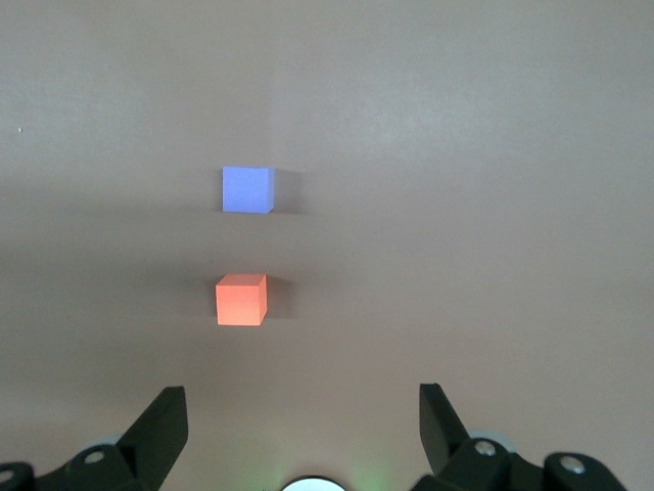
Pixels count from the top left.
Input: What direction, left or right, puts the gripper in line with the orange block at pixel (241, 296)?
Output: left
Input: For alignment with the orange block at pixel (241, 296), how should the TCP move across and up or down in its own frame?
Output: left 11.1 centimeters, down 5.7 centimeters
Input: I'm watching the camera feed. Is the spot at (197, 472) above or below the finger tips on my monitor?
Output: below
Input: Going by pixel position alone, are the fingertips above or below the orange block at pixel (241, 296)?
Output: below
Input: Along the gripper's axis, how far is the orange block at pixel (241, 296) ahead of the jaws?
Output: 39.9 centimeters
